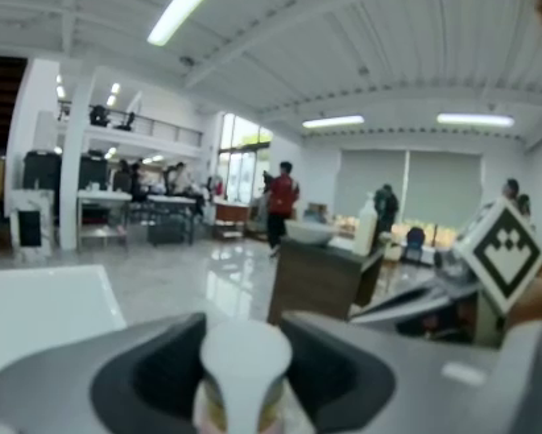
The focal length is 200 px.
**Can you tell if pixel <334, 209> is more than 3 metres away from the camera?
Options: Yes | No**
Yes

**Estimate the distance from the camera to pixel <251, 103>.
Options: 2.29 metres | 3.77 metres**
3.77 metres

**I'm wondering how far pixel <334, 209> is from pixel <153, 288>.
Options: 2.35 metres | 4.82 metres**
4.82 metres

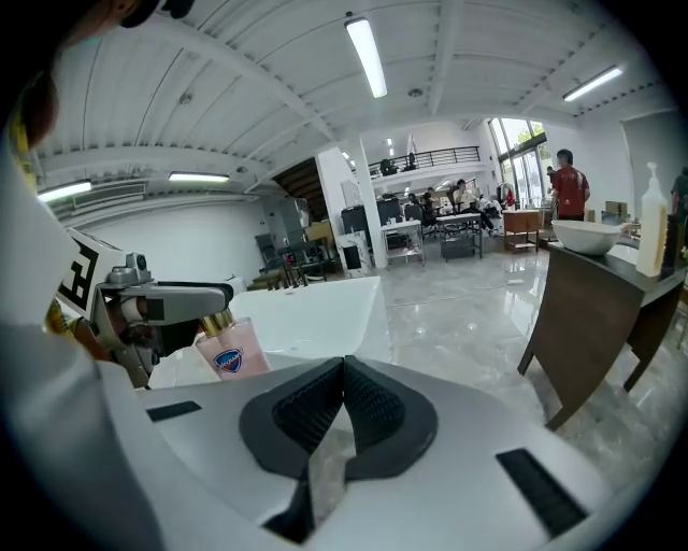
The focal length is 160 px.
**Can you tell if the bottle near <232, 350> is more than 0.057 metres away from the camera?
Options: Yes | No**
Yes

**Estimate the distance from the camera to pixel <376, 245>.
Options: 1.46 metres | 3.07 metres | 6.48 metres | 13.67 metres**
3.07 metres

**I'm wondering how far the bottle near <232, 350> is from pixel <313, 172>.
Options: 11.45 metres | 18.29 metres | 7.17 metres | 4.49 metres**
4.49 metres

